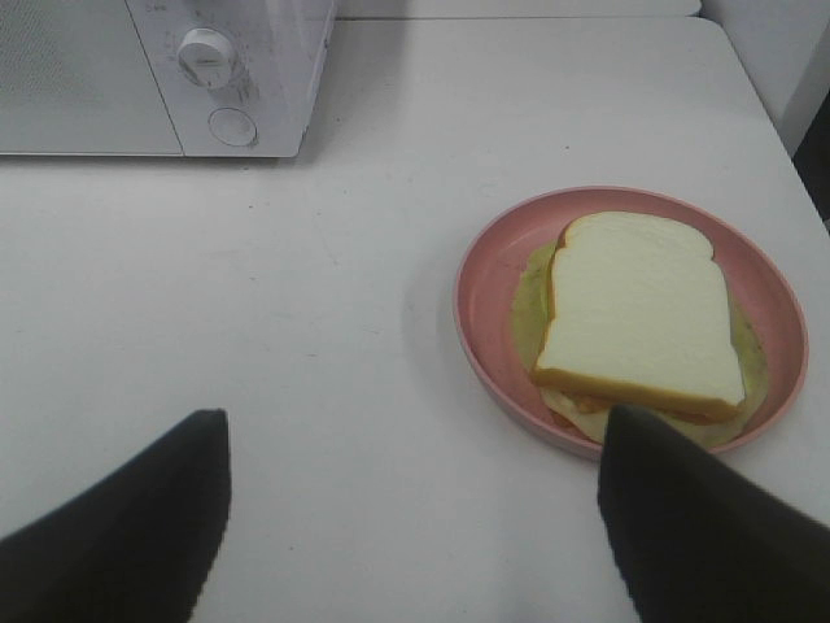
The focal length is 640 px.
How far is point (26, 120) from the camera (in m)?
0.502
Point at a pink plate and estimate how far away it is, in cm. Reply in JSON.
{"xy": [483, 278], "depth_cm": 44.2}
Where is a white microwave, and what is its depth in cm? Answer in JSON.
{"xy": [78, 78], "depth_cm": 47.2}
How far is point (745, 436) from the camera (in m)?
0.344
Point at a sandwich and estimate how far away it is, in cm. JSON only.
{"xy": [638, 313], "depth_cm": 36.8}
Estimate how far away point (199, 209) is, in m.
0.509
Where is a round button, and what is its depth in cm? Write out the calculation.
Position in the image: (231, 126)
Edge pixels: (209, 127), (256, 127)
Size in the image = 256 - 209 = 47 px
Physical size ~ 3.6 cm
Depth = focal length * physical size / size in the image = 640 * 3.6 / 47 = 49.0 cm
